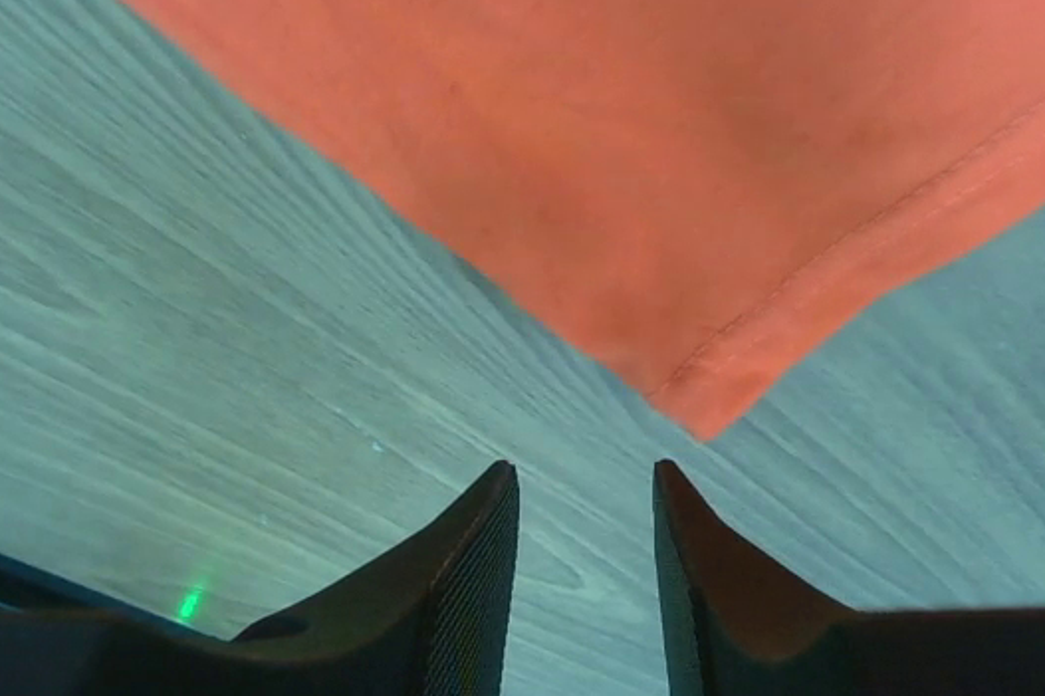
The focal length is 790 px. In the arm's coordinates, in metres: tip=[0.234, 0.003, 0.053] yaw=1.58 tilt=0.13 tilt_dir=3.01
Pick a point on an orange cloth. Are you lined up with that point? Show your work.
Orange cloth: at (700, 119)
Going straight down, the gripper lands at: (584, 357)
Error right in the image ≈ 0.022 m
Error up in the image ≈ 0.056 m
Image right, in the arm's axes = (cos(yaw), sin(yaw)) = (cos(1.58), sin(1.58)) = (-0.009, 1.000)
Image up, in the arm's axes = (-sin(yaw), cos(yaw)) = (-1.000, -0.009)
Move = error right × image right + error up × image up = 0.022 × (-0.009, 1.000) + 0.056 × (-1.000, -0.009) = (-0.056, 0.021) m
Target = tip + move = (0.234, 0.003) + (-0.056, 0.021) = (0.178, 0.024) m
Length of the move = √((-0.056)² + 0.021²) = 0.060 m
Lined up (within 0.02 m)? 0.060 ≥ 0.02, so no
